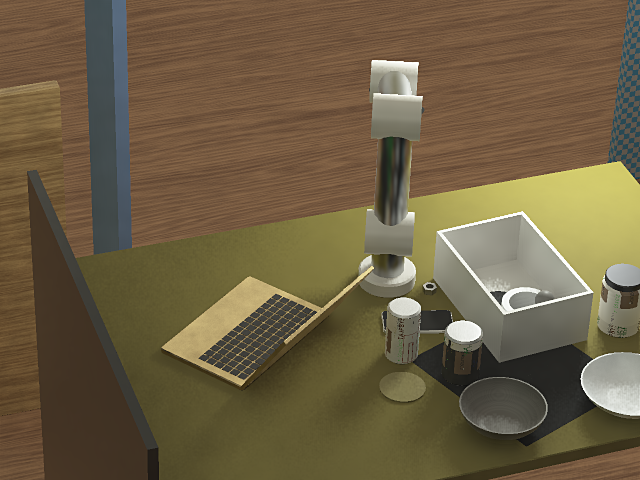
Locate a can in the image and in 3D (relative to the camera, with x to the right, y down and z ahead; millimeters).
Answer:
[402,330], at (161, 177, 4259)

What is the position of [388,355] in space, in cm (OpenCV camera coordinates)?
(13.5, 22.8, 431.3)

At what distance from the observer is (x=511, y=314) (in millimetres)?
4266

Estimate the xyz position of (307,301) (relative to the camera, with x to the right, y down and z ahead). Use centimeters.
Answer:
(-2.6, 12.6, 447.2)

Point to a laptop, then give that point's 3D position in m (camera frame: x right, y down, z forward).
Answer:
(249, 331), at (-0.141, 0.183, 4.364)

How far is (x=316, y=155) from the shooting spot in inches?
260.23

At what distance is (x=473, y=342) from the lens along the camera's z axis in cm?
420.5

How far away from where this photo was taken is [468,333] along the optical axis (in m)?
4.22

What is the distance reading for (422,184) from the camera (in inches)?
255.92

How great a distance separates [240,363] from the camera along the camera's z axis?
4283 millimetres

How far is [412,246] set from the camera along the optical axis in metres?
4.42

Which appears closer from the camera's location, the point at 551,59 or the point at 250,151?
the point at 250,151

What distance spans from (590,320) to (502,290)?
0.642 ft

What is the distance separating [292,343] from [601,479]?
149.8 centimetres

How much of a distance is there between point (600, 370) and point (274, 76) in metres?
2.88

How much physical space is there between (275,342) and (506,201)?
0.73 meters

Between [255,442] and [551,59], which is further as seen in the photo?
[551,59]

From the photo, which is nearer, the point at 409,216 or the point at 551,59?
the point at 409,216

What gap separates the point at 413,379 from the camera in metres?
4.27
